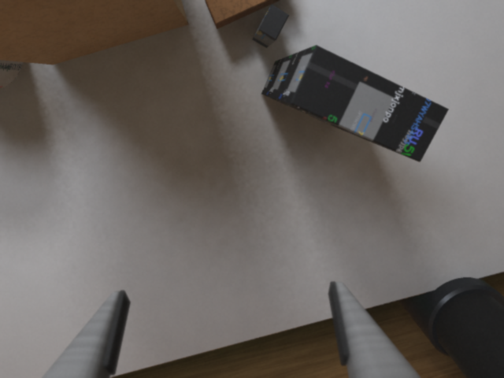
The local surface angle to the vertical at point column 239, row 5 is 90°.
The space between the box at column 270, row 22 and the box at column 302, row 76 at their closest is 14 mm.
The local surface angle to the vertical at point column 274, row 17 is 90°.
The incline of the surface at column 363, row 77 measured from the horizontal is 0°.
